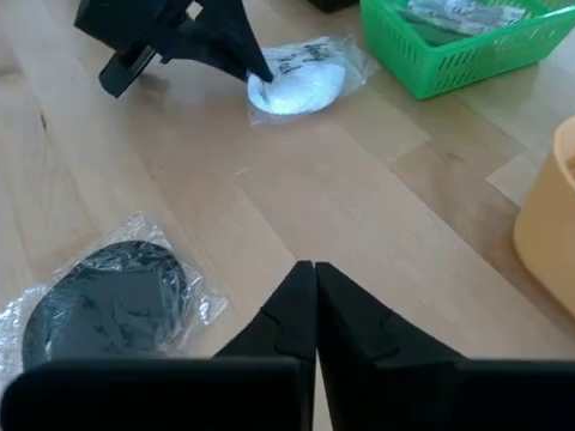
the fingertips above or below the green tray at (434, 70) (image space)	below
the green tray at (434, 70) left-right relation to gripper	right
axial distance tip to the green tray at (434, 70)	7.8 in
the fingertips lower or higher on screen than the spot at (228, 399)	higher
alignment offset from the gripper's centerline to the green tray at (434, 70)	3.9 in to the right, 2.2 in up
